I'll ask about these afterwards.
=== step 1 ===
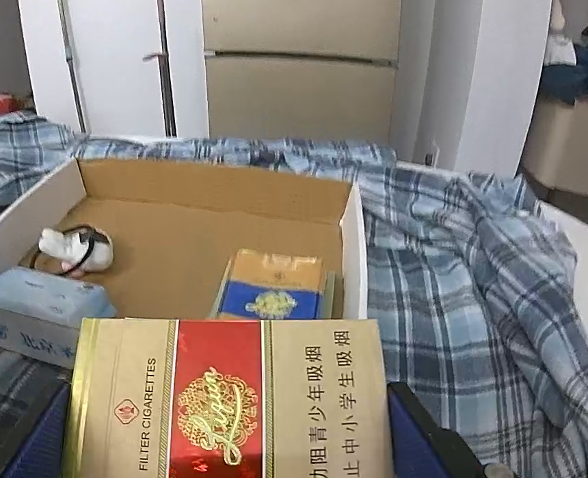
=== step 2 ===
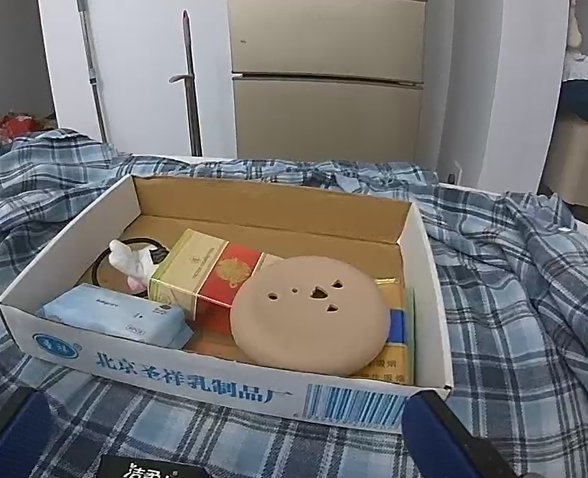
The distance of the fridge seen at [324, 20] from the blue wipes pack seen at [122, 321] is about 100.9 cm.
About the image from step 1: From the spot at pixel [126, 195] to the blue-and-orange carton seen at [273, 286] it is 18.1 cm.
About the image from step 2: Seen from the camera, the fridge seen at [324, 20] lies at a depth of 98.6 cm.
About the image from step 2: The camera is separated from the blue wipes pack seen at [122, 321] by 20.2 cm.
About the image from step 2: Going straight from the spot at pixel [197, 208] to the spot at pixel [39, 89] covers 349.9 cm.
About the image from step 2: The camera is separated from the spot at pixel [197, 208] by 34.5 cm.
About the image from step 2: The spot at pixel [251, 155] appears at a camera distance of 120.0 cm.
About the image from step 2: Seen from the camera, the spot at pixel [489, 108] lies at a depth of 116.9 cm.
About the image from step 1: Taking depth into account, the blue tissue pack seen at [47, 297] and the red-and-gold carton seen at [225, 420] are 15.6 cm apart.
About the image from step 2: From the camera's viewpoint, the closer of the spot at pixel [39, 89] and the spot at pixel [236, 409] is the spot at pixel [236, 409].
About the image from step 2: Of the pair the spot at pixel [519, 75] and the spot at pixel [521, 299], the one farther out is the spot at pixel [519, 75].
